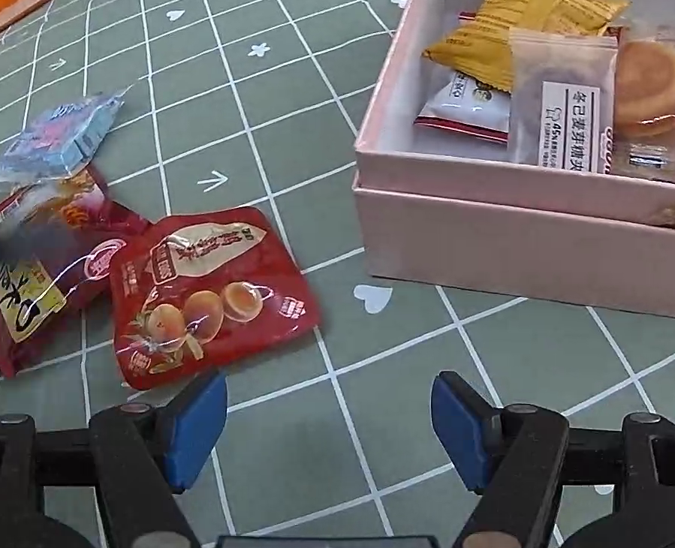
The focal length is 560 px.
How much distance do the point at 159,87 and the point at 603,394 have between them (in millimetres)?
300

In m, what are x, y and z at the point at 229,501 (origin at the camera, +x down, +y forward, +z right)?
(0.080, 0.184, -0.038)

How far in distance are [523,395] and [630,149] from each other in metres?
0.11

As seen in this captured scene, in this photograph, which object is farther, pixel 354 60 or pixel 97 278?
pixel 354 60

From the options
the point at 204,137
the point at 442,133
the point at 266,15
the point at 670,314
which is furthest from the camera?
the point at 266,15

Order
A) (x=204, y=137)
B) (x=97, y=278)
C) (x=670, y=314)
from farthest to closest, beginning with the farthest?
1. (x=204, y=137)
2. (x=97, y=278)
3. (x=670, y=314)

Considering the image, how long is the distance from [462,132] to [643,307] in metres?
0.11

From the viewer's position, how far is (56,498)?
18.9cm

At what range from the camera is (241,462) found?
191 mm

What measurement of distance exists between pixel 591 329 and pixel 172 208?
0.652 ft

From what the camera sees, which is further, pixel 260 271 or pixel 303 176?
pixel 303 176

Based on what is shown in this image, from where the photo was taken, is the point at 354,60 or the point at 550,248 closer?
the point at 550,248

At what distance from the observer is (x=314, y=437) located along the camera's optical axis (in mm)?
192

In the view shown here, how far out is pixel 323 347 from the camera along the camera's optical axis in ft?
0.69

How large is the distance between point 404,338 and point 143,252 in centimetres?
11.0

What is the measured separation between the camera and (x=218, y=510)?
18.2cm

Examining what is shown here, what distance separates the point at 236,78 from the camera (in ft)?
1.04

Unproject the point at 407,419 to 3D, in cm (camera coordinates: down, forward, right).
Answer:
(5.1, 19.1, 2.4)

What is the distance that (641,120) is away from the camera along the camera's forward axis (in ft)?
0.66

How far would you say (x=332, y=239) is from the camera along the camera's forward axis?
0.24m

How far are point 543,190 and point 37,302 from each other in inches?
8.11

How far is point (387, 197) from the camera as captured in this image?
18.1cm

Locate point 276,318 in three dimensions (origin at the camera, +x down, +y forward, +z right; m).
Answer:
(0.017, 0.206, -0.022)
